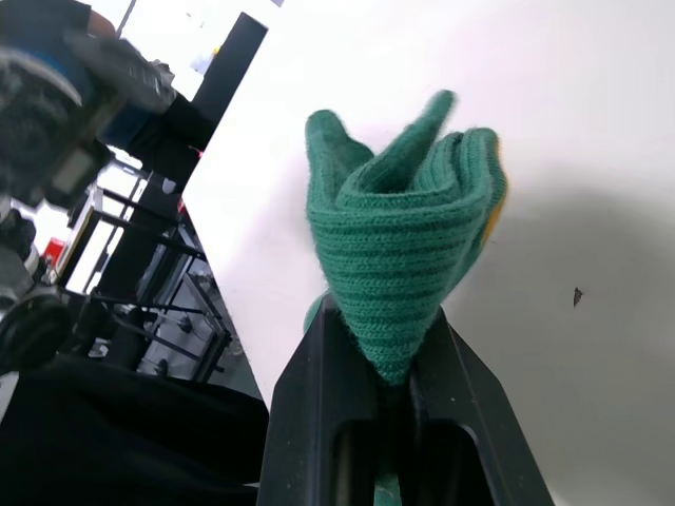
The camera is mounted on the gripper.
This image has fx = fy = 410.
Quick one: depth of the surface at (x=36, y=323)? I'd say 11.9 inches.
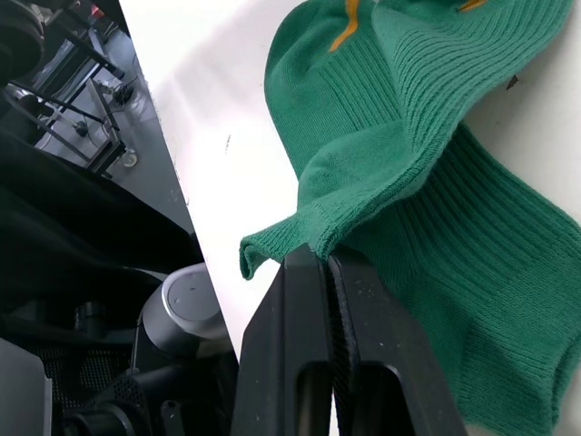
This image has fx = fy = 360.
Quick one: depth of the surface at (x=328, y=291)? I'd say 3.1 inches.
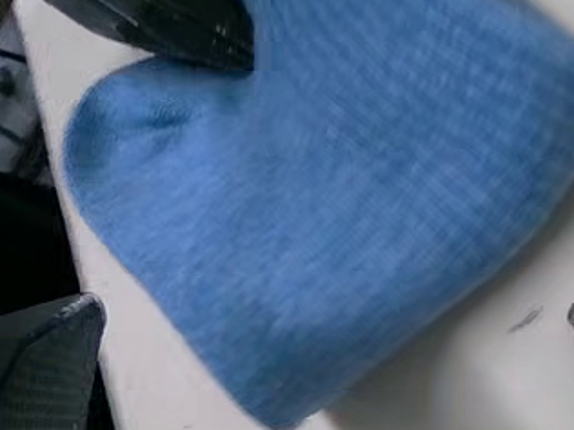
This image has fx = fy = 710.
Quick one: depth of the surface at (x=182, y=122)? I'd say 6.8 inches.
